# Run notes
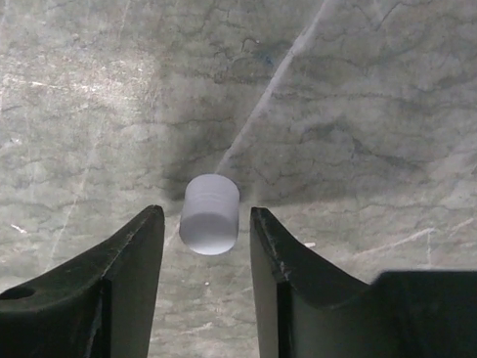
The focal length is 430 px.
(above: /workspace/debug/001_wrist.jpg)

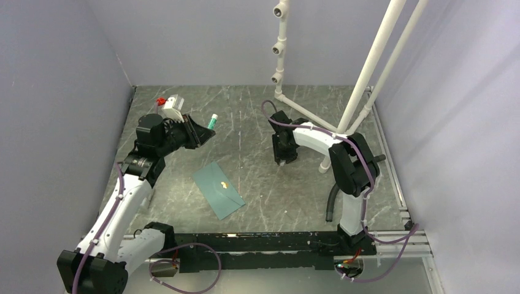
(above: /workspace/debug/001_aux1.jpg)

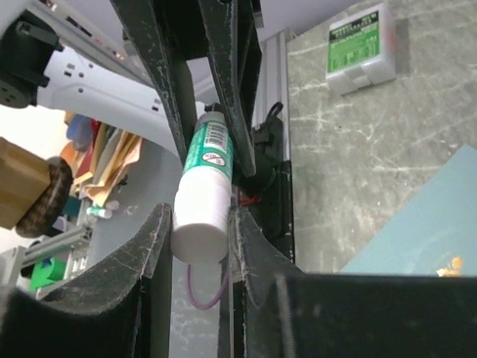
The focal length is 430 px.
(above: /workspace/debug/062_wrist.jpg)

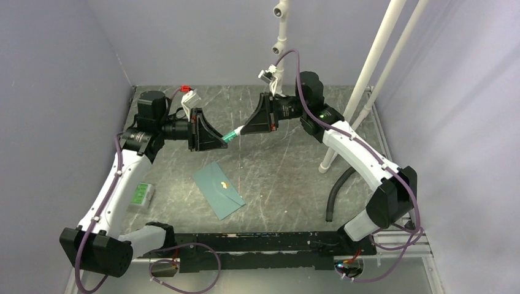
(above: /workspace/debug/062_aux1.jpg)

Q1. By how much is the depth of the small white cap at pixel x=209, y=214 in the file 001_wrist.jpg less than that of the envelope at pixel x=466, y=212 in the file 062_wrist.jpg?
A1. 0.284 m

